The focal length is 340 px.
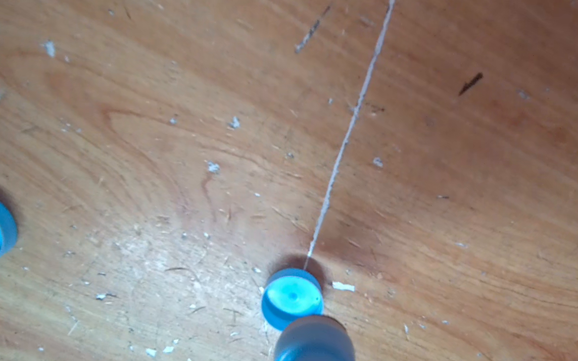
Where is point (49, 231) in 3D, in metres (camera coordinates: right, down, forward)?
(-0.097, 0.020, 0.147)

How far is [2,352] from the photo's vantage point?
16.4cm

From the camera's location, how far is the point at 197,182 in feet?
0.449

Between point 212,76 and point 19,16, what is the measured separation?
65mm

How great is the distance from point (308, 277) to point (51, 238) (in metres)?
0.107

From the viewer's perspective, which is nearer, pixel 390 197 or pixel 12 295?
pixel 390 197

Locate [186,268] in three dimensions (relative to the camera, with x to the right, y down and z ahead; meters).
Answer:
(-0.043, 0.036, 0.146)

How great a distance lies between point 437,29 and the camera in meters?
0.117

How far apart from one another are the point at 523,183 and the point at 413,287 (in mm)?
59

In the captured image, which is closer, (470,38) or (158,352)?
(470,38)

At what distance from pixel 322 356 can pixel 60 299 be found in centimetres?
12.5

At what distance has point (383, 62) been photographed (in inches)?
4.77

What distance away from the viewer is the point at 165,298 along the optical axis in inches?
5.93

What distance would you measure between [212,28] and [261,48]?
0.056 feet

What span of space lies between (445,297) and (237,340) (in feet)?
0.316

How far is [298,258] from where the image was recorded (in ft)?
0.465

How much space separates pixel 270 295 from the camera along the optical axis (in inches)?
5.59

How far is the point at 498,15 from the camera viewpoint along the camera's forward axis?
0.376ft

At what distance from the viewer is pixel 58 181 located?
0.141 metres

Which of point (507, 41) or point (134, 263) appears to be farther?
point (134, 263)

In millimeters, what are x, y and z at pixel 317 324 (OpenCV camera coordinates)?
(9, 43, 103)
